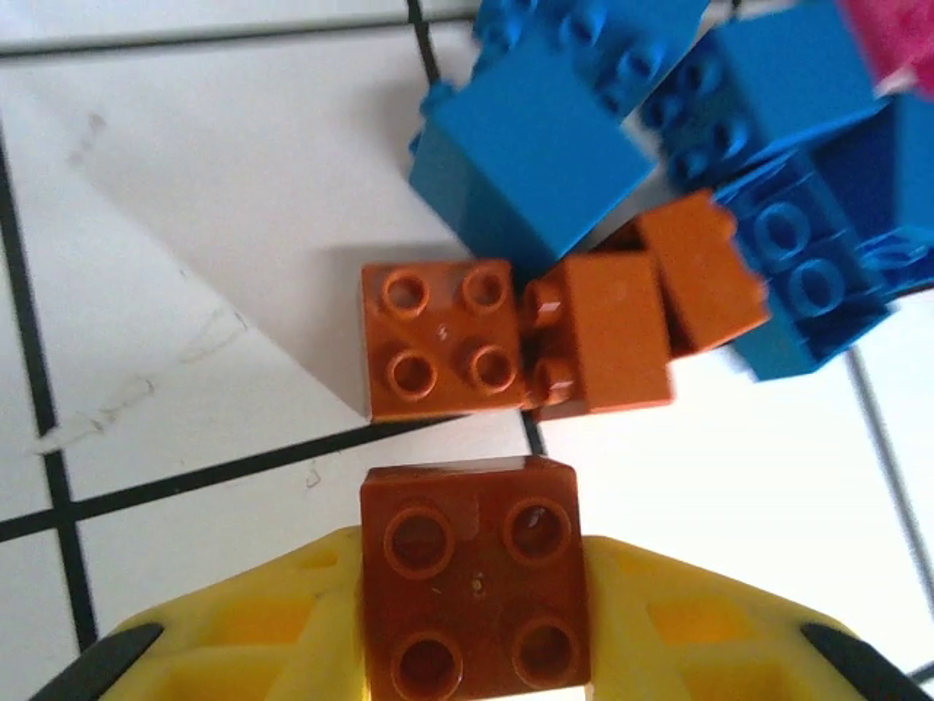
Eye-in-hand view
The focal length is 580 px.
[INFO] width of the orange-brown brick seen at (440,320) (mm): 30
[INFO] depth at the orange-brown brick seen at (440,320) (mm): 116
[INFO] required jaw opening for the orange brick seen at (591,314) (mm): 28
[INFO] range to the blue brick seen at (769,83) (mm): 133
